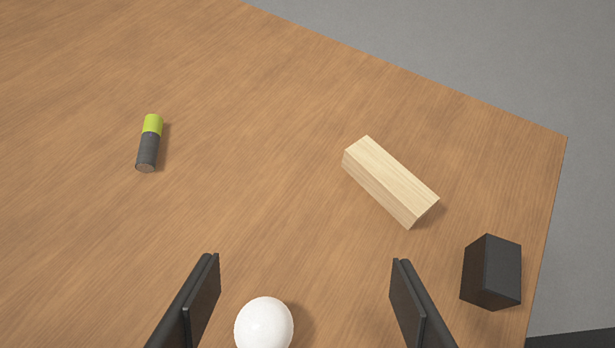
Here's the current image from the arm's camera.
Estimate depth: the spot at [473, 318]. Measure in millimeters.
about 251 mm
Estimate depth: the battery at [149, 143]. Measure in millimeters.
about 310 mm
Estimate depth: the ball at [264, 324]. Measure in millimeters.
about 204 mm
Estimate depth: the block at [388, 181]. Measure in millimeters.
about 284 mm
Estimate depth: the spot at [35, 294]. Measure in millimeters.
about 247 mm
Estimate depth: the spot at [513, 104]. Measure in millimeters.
about 1722 mm
